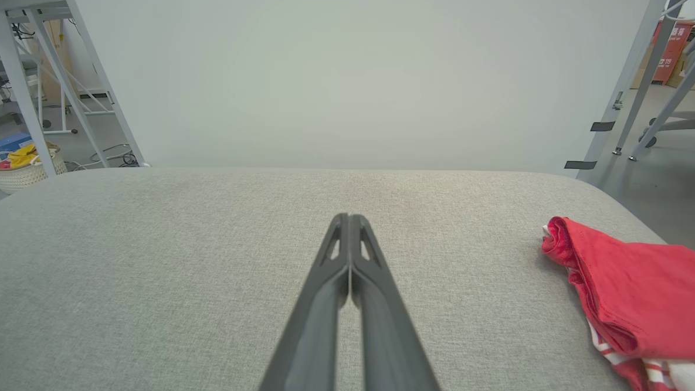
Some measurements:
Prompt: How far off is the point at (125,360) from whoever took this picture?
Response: 234 mm

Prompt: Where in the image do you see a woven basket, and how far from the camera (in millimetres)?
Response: (21,170), 1146 mm

